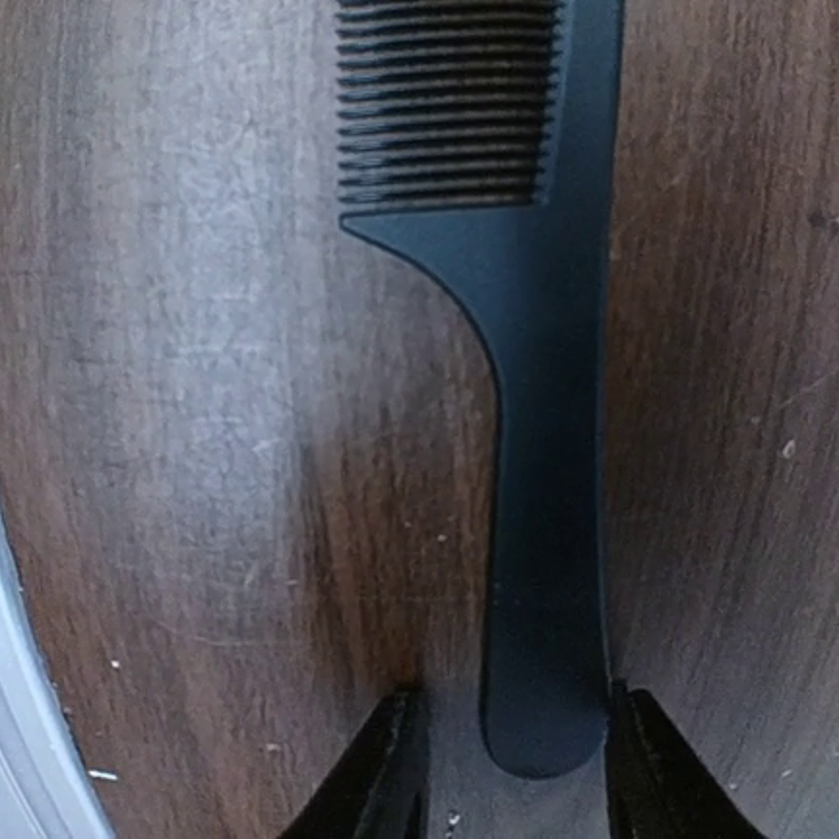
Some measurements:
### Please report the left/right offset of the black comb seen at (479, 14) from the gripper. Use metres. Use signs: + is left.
0.005

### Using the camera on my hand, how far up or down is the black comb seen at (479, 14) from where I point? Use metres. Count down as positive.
-0.097

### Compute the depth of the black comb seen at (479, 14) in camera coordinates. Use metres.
0.070

